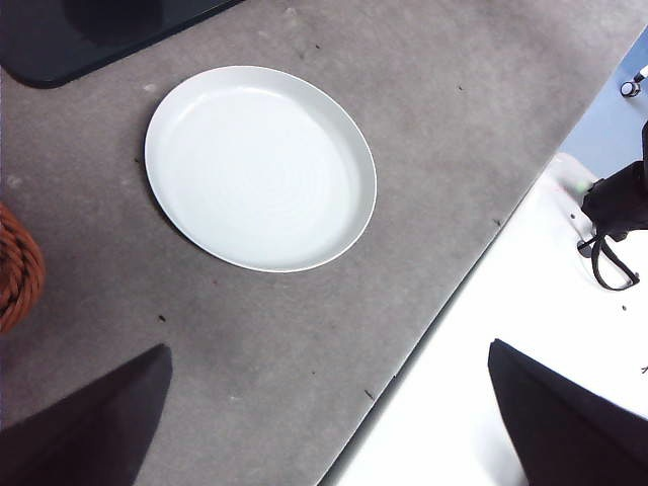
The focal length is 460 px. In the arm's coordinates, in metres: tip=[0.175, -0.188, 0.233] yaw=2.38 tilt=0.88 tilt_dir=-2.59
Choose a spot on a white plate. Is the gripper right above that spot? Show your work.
White plate: at (260, 167)
Where the gripper would land: (238, 432)
Error right in the image ~ -0.002 m
Error up in the image ~ 0.202 m
Image right, in the arm's axes = (cos(yaw), sin(yaw)) = (cos(2.38), sin(2.38)) = (-0.724, 0.690)
Image up, in the arm's axes = (-sin(yaw), cos(yaw)) = (-0.690, -0.724)
Move = error right * image right + error up * image up = -0.002 * (-0.724, 0.690) + 0.202 * (-0.690, -0.724) = (-0.138, -0.148) m
Target = tip + move = (0.175, -0.188) + (-0.138, -0.148) = (0.037, -0.336) m
Distance to move = sqrt((-0.138)**2 + (-0.148)**2) = 0.202 m
Lined up (within 0.02 m)? 0.202 >= 0.02, so no
